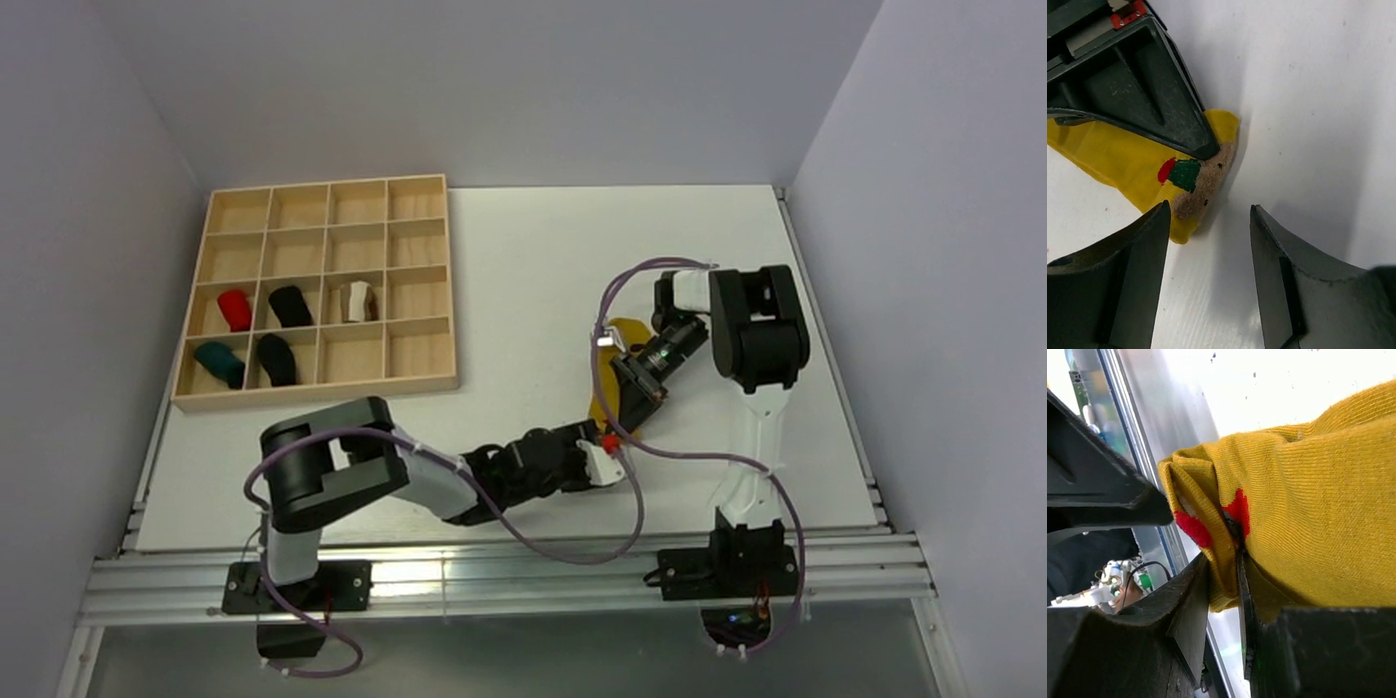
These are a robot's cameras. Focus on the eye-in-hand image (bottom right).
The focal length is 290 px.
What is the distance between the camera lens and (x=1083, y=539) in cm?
112.4

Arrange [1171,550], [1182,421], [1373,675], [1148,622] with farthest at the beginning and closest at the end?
[1171,550] → [1182,421] → [1148,622] → [1373,675]

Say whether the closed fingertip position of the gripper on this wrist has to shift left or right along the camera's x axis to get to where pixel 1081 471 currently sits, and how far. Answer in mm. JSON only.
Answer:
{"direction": "left", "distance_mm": 68}

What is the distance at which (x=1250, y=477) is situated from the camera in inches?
4.16

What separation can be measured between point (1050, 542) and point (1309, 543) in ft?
0.631

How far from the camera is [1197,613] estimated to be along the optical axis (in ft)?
0.372

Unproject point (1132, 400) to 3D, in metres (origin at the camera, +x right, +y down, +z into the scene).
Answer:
(-0.092, -0.128, 0.297)

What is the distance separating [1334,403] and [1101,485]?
4.19 inches

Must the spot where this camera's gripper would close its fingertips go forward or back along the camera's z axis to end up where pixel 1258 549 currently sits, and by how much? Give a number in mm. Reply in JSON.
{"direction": "back", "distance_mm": 37}

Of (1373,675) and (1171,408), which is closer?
(1373,675)

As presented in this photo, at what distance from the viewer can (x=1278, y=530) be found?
0.320 ft

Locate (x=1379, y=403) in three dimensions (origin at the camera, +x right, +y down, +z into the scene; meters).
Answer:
(0.033, -0.026, 0.059)

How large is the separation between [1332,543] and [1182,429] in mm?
140

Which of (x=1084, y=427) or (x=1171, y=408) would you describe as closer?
(x=1084, y=427)

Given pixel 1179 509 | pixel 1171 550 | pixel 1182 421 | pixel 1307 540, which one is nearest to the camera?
pixel 1307 540

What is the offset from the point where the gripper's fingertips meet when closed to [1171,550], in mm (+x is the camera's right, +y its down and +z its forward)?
(-61, 14, 200)

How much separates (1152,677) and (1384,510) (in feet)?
0.204

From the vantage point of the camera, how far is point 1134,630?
4.7cm

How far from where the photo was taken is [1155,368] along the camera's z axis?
0.197m

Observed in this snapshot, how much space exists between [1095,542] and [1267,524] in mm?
1152

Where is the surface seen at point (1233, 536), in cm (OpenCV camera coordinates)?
(0.6, 0.6, 13.3)

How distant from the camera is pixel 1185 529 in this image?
0.127m

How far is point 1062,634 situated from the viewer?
3.4 centimetres

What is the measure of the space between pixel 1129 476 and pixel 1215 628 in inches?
7.59

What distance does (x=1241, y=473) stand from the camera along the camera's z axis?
0.363ft

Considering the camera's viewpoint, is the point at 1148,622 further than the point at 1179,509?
No

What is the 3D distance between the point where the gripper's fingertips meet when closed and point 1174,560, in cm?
21.4
